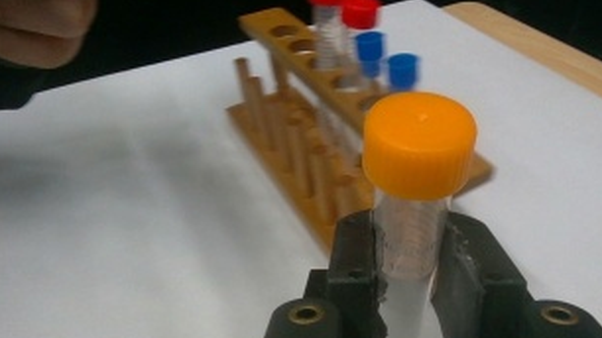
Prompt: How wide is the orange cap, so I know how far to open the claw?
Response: 1.6 cm

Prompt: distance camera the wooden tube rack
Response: 24.7 cm

